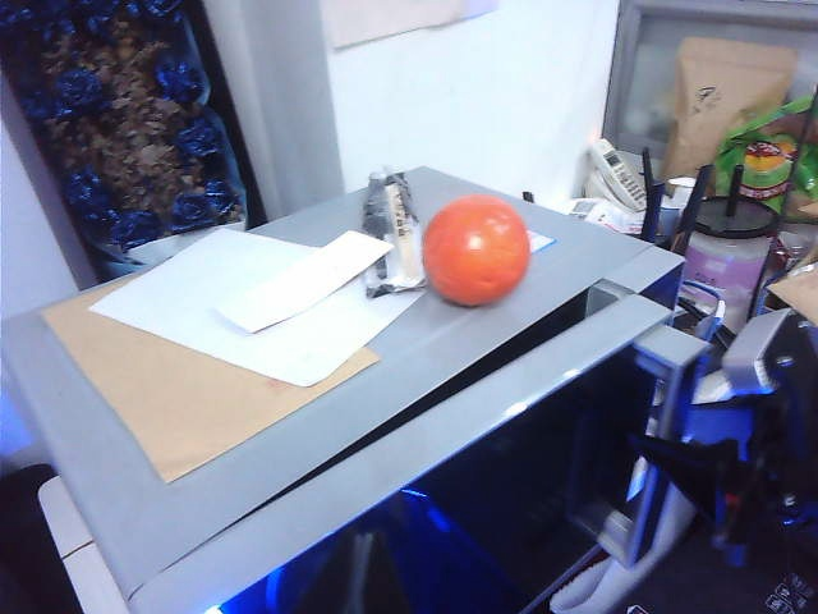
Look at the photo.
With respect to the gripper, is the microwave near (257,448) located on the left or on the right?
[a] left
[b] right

a

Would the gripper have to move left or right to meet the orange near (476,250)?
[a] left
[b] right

b

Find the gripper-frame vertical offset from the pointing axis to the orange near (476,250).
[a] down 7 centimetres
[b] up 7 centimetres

a

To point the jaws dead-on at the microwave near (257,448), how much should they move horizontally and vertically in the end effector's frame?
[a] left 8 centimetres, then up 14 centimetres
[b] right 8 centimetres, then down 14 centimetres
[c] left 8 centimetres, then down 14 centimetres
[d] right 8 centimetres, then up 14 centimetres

c

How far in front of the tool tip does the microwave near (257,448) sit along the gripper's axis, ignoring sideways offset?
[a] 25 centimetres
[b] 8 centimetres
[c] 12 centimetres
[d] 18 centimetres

d

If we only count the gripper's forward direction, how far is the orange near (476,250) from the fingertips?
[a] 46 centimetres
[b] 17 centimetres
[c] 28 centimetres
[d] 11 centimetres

c

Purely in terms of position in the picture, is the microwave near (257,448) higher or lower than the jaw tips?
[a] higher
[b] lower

a

